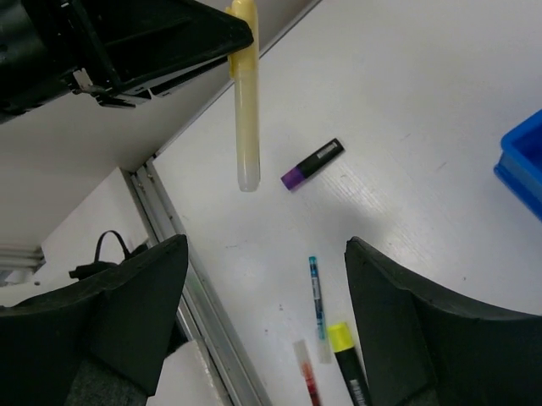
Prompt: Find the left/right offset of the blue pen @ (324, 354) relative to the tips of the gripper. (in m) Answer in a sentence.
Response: Seen from the wrist camera, the blue pen @ (324, 354) is offset from the fingertips by 0.067 meters to the right.

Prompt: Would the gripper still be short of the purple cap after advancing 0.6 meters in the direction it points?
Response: Nope.

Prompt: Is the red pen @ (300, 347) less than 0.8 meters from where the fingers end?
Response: Yep.

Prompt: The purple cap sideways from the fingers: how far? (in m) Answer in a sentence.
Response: Taken left-right from the claw, the purple cap is located 0.028 meters to the right.

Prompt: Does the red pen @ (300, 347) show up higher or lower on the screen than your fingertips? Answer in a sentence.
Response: In the photo, the red pen @ (300, 347) appears lower than the fingertips.

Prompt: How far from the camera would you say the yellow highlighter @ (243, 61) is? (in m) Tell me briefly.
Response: The depth of the yellow highlighter @ (243, 61) is 0.199 meters.

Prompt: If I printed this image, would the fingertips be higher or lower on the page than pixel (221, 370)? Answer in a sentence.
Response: In the image, the fingertips appear higher than pixel (221, 370).

